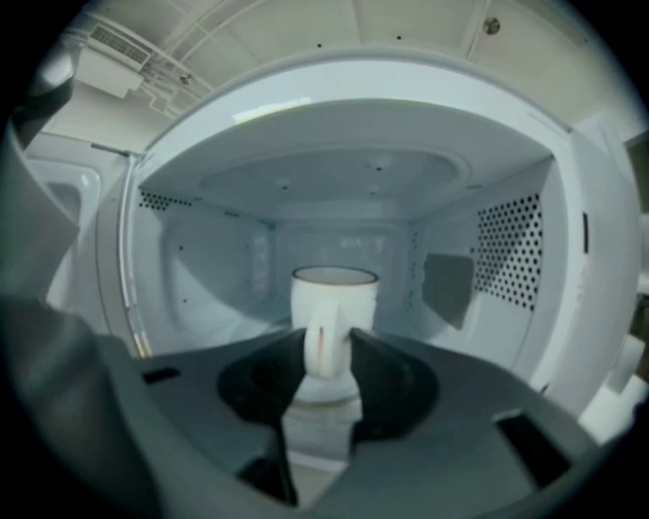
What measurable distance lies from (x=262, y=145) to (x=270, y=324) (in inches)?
8.88

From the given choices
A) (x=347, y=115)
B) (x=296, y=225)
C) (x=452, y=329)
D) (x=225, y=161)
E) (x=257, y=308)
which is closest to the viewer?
(x=347, y=115)

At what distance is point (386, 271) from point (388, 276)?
11mm

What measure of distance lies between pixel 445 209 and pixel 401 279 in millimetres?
159

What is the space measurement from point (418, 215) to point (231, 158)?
0.245m

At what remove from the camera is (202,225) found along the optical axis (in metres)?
0.158

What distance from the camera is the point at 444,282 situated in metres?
0.152

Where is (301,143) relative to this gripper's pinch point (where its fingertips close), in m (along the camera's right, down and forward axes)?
(-0.006, -0.110, -0.040)

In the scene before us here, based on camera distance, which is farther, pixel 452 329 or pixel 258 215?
pixel 258 215

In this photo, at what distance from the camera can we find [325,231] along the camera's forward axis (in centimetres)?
30.5

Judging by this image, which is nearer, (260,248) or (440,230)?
(440,230)

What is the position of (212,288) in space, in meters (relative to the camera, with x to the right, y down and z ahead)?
(-0.160, 0.045, 0.179)

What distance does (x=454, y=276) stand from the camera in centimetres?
13.3

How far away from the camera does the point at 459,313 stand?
117mm

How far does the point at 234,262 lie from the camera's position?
0.737 feet

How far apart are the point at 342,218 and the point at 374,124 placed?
0.222 m

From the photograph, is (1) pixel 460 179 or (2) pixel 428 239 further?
(2) pixel 428 239

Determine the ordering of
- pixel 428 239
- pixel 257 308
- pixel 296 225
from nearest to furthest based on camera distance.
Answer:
pixel 428 239
pixel 257 308
pixel 296 225

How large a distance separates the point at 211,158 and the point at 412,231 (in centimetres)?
29.5

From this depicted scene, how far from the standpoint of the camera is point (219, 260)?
19.3 cm

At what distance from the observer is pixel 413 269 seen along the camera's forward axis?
250 mm

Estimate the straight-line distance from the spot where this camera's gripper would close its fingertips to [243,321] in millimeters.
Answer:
168

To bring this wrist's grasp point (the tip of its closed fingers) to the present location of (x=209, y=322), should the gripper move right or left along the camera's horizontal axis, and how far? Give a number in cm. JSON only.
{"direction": "left", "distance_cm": 15.1}

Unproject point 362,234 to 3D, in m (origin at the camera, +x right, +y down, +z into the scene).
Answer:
(0.067, -0.041, 0.290)

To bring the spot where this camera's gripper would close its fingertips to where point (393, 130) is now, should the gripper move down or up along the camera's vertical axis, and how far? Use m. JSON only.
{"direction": "up", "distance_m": 0.108}

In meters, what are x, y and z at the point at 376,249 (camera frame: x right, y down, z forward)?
(0.094, -0.011, 0.287)

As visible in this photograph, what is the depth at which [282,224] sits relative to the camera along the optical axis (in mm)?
322
